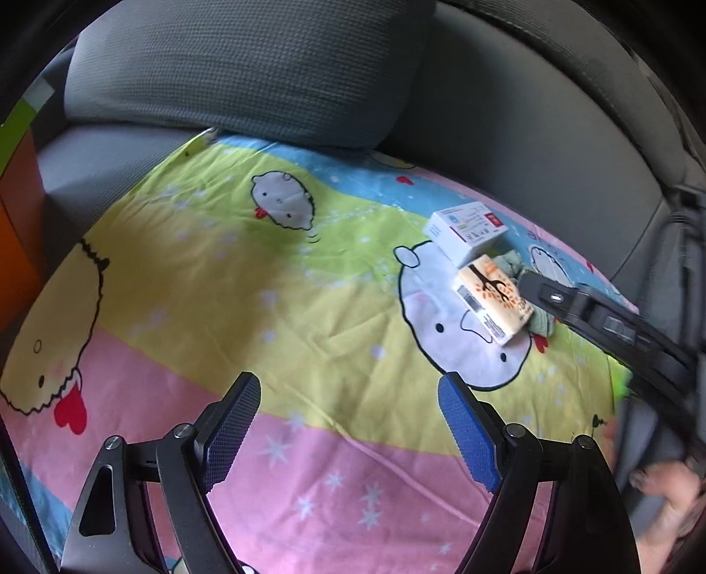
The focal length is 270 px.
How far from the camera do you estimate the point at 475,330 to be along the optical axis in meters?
0.212

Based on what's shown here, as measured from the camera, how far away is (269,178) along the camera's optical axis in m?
0.238

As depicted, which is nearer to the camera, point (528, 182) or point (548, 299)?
point (548, 299)

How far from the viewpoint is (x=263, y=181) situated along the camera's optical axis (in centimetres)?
23.2

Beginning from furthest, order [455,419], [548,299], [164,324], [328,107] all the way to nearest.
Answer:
[328,107]
[164,324]
[548,299]
[455,419]

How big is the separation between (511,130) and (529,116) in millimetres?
51

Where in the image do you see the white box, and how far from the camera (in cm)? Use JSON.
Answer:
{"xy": [466, 231], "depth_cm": 24.0}

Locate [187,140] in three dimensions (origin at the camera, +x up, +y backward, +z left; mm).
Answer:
(190, -237, 191)

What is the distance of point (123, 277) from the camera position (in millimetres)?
142

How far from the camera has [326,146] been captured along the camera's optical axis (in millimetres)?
297

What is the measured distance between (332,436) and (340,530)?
2.30 inches

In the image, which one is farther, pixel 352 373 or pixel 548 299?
pixel 352 373

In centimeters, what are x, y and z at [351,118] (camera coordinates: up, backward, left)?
(21.2, -26.2, -0.1)

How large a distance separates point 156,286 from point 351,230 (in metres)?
0.174

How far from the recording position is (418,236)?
0.262 m

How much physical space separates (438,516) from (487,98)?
548 mm

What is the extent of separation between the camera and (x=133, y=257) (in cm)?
15.1

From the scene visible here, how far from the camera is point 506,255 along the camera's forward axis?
26.3 centimetres
